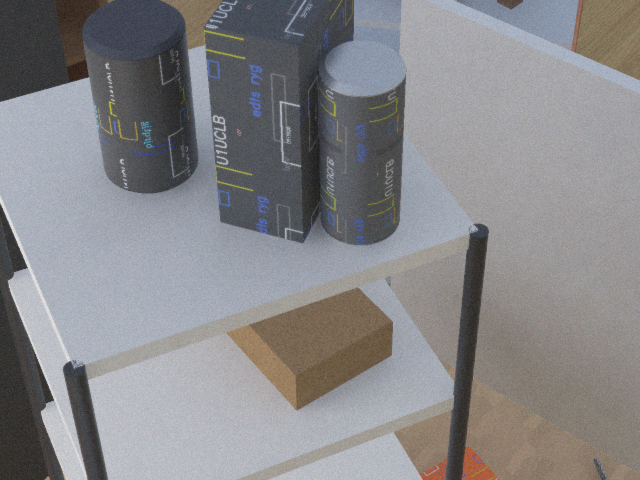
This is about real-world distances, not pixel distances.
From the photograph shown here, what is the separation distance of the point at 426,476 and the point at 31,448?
34.34 inches

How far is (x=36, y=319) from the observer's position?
1092 millimetres

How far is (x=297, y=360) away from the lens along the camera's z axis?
1006 millimetres

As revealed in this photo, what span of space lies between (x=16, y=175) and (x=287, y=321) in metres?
0.229

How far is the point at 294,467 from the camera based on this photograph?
3.290ft

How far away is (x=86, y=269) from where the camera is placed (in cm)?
88.9

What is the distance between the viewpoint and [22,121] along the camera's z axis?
0.995m

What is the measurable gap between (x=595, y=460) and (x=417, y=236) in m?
0.603

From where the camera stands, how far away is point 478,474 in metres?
1.330

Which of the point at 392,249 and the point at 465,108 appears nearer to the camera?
the point at 392,249

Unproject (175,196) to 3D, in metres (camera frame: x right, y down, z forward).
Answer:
(-0.099, -0.030, 0.937)

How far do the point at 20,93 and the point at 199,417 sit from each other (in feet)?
2.483

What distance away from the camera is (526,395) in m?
1.892

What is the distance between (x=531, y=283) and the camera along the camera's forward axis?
1747 millimetres

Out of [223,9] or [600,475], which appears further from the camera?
[600,475]

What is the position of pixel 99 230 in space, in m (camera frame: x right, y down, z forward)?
(-0.147, -0.006, 0.915)

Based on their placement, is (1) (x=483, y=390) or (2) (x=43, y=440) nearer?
(2) (x=43, y=440)
